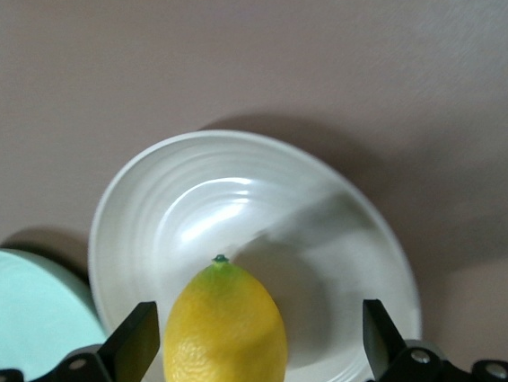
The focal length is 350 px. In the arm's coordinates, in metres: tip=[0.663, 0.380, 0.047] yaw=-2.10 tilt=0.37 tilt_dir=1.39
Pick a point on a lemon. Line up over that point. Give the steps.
Lemon: at (223, 339)
Going straight down, the gripper lands at: (261, 305)
Error right in the picture ≈ -0.009 m
Error up in the picture ≈ -0.006 m
Picture right, in the arm's axes = (cos(yaw), sin(yaw)) = (cos(-2.10), sin(-2.10)) = (-0.505, -0.863)
Picture up, in the arm's axes = (-sin(yaw), cos(yaw)) = (0.863, -0.505)
Move = error right × picture right + error up × picture up = -0.009 × (-0.505, -0.863) + (-0.006) × (0.863, -0.505) = (-0.001, 0.011) m
New position = tip + move = (0.663, 0.380) + (-0.001, 0.011) = (0.662, 0.391) m
Length of the move = √((-0.001)² + 0.011²) = 0.011 m
Already lined up (within 0.02 m)? 0.011 < 0.02, so yes
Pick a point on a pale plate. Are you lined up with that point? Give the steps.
Pale plate: at (241, 195)
Going straight down, the gripper lands at: (261, 305)
Error right in the picture ≈ -0.025 m
Error up in the picture ≈ 0.042 m
Picture right, in the arm's axes = (cos(yaw), sin(yaw)) = (cos(-2.10), sin(-2.10)) = (-0.505, -0.863)
Picture up, in the arm's axes = (-sin(yaw), cos(yaw)) = (0.863, -0.505)
Move = error right × picture right + error up × picture up = -0.025 × (-0.505, -0.863) + 0.042 × (0.863, -0.505) = (0.049, 0.000) m
New position = tip + move = (0.663, 0.380) + (0.049, 0.000) = (0.712, 0.380) m
Length of the move = √(0.049² + 0.000²) = 0.049 m
Lined up (within 0.02 m)? 0.049 ≥ 0.02, so no
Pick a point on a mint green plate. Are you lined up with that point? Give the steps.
Mint green plate: at (46, 316)
Going straight down, the gripper lands at: (261, 305)
Error right in the picture ≈ -0.206 m
Error up in the picture ≈ -0.075 m
Picture right, in the arm's axes = (cos(yaw), sin(yaw)) = (cos(-2.10), sin(-2.10)) = (-0.505, -0.863)
Picture up, in the arm's axes = (-sin(yaw), cos(yaw)) = (0.863, -0.505)
Move = error right × picture right + error up × picture up = -0.206 × (-0.505, -0.863) + (-0.075) × (0.863, -0.505) = (0.039, 0.216) m
New position = tip + move = (0.663, 0.380) + (0.039, 0.216) = (0.702, 0.596) m
Length of the move = √(0.039² + 0.216²) = 0.219 m
Lined up (within 0.02 m)? 0.219 ≥ 0.02, so no
